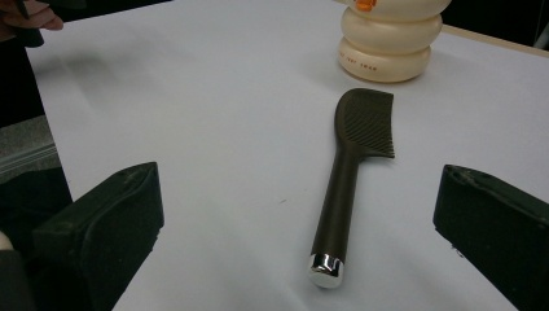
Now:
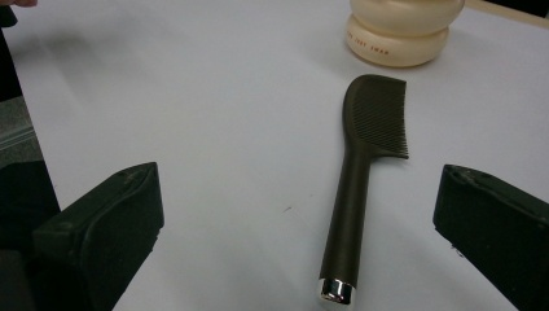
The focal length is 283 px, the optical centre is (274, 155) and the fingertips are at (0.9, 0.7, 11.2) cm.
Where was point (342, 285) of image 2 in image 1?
[331, 259]
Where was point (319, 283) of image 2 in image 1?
[310, 258]
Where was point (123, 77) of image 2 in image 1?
[136, 90]
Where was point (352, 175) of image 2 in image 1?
[342, 170]
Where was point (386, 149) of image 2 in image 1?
[374, 150]
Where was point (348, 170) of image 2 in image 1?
[338, 166]
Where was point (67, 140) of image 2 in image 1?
[83, 144]
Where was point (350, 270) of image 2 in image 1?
[339, 246]
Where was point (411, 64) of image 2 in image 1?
[397, 79]
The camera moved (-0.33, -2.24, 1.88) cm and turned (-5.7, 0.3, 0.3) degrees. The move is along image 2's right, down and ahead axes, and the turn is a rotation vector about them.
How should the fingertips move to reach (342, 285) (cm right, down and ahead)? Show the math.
Match in image 1: (331, 259)
Lens distortion: small
Without the rotation = (331, 259) rotated by (5.7, -0.3, -0.3) degrees = (328, 228)
Disparity in y = 228 - 285 = -57 px
Pixels from centre = 228 - 155 = 73 px
Depth = (focal length × move down - pixels from centre × move ahead) / disparity = (283 × (-2.24) - 73 × 1.88) / (-57) = (-633.92 - 137.24) / (-57) = -771.16 / (-57) = 13.5 cm
Right of the camera = (x - centre x) × depth / focal length = (342 - 274) × 13.5 / 283 = 3.2 cm
Down from the camera = (y - centre y) × depth / focal length = (285 - 155) × 13.5 / 283 = 6.2 cm
Offset = (right, down, depth) - fingertips = (3.2, 6.2, 13.5) - (0.9, 0.7, 11.2) = (2.3, 5.5, 2.3) cm
Would the fingertips close on that exact spot? no
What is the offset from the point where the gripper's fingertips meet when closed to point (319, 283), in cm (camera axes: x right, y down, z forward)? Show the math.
Match in image 1: (310, 258)
Lens distortion: small
Without the rotation = (310, 258) rotated by (5.7, -0.3, -0.3) degrees = (308, 227)
Disparity in y = 227 - 283 = -56 px
Pixels from centre = 227 - 155 = 72 px
Depth = (focal length × move down - pixels from centre × move ahead) / disparity = (283 × (-2.24) - 72 × 1.88) / (-56) = (-633.92 - 135.36) / (-56) = -769.28 / (-56) = 13.7 cm
Right of the camera = (x - centre x) × depth / focal length = (319 - 274) × 13.7 / 283 = 2.2 cm
Down from the camera = (y - centre y) × depth / focal length = (283 - 155) × 13.7 / 283 = 6.2 cm
Offset = (right, down, depth) - fingertips = (2.2, 6.2, 13.7) - (0.9, 0.7, 11.2) = (1.3, 5.5, 2.5) cm
Would the fingertips close on that exact spot? no
